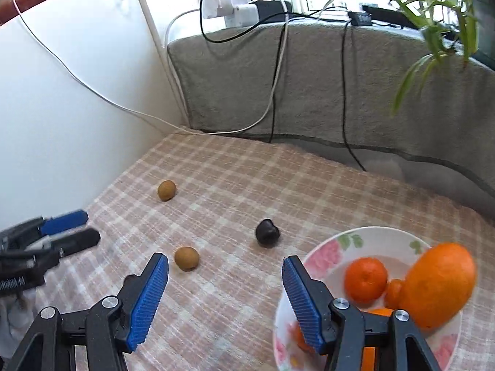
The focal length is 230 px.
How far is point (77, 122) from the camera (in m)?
0.319
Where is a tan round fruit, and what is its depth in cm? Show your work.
Position in the image: (186, 258)
Edge pixels: (181, 247), (192, 269)
Apparent size = √((192 − 181)² + (269 − 247)²) = 25 px
Physical size ≈ 2.8 cm
Distance = focal length × physical size / apparent size = 230 × 2.8 / 25 = 25.8 cm
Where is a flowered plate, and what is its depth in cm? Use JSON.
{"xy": [397, 248], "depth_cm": 16.5}
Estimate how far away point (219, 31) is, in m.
0.287
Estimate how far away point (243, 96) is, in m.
0.355
